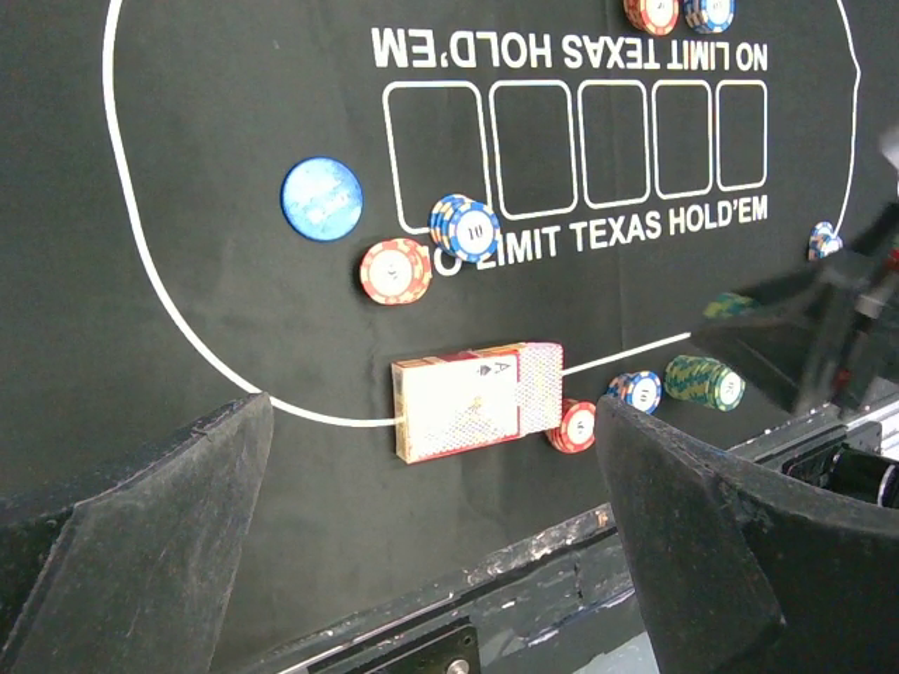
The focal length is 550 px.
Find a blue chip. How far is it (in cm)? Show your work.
Position in the image: (320, 197)
Opposite edges: (303, 162), (341, 237)
Size in the image = sqrt((341 - 303)^2 + (237 - 162)^2) = 84 px
Real size: about 4.8 cm
Depth = focal length * real size / size in the image = 550 * 4.8 / 84 = 31.4 cm
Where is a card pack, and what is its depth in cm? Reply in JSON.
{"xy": [476, 402], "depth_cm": 38.0}
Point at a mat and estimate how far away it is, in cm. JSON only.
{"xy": [212, 311], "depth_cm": 31.4}
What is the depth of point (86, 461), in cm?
29.5
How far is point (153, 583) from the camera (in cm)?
8.4
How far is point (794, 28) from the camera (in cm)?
51.1
